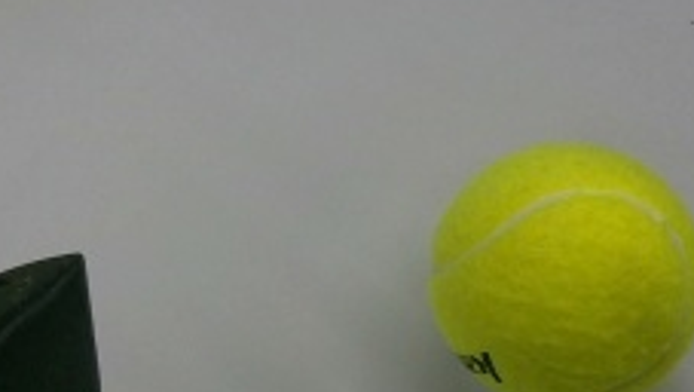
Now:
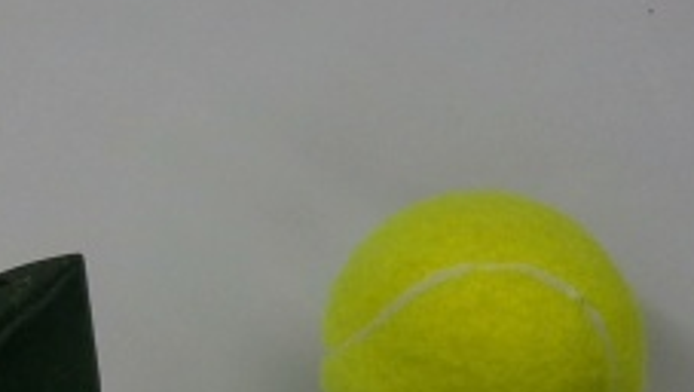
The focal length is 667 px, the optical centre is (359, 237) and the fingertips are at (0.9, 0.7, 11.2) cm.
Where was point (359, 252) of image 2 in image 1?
[471, 186]
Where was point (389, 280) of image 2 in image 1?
[506, 202]
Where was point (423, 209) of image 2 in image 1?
[529, 151]
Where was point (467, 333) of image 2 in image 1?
[575, 240]
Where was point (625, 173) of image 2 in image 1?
[672, 155]
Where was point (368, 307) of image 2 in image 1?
[486, 225]
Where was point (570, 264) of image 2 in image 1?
[654, 196]
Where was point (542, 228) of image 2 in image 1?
[630, 168]
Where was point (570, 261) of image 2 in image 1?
[654, 194]
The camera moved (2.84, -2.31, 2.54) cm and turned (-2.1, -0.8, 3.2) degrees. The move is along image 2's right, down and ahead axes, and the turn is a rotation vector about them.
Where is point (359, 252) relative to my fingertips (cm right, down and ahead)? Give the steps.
In image 1: (471, 186)
Lens distortion: small
Without the rotation = (471, 186) rotated by (2.1, 0.8, -3.2) degrees = (477, 155)
Shift in x = 477 - 359 = 118 px
Pixels from centre = 477 - 359 = 118 px
Depth = (focal length * move right - pixels from centre * move ahead) / shift = (667 * 2.84 - 118 * 2.54) / 118 = (1894.28 - 299.72) / 118 = 1594.56 / 118 = 13.5 cm
Right of the camera = (x - centre x) * depth / focal length = (359 - 359) * 13.5 / 667 = 0.0 cm
Down from the camera = (y - centre y) * depth / focal length = (252 - 237) * 13.5 / 667 = 0.3 cm
Offset = (right, down, depth) - fingertips = (0.0, 0.3, 13.5) - (0.9, 0.7, 11.2) = (-0.9, -0.4, 2.3) cm
Would closing now pinch that exact spot? no
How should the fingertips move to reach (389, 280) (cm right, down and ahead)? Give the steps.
In image 1: (506, 202)
Lens distortion: small
Without the rotation = (506, 202) rotated by (2.1, 0.8, -3.2) degrees = (513, 169)
Shift in x = 513 - 389 = 124 px
Pixels from centre = 513 - 359 = 154 px
Depth = (focal length * move right - pixels from centre * move ahead) / shift = (667 * 2.84 - 154 * 2.54) / 124 = (1894.28 - 391.16) / 124 = 1503.12 / 124 = 12.1 cm
Right of the camera = (x - centre x) * depth / focal length = (389 - 359) * 12.1 / 667 = 0.5 cm
Down from the camera = (y - centre y) * depth / focal length = (280 - 237) * 12.1 / 667 = 0.8 cm
Offset = (right, down, depth) - fingertips = (0.5, 0.8, 12.1) - (0.9, 0.7, 11.2) = (-0.4, 0.1, 0.9) cm
Would closing now pinch that exact spot? maybe
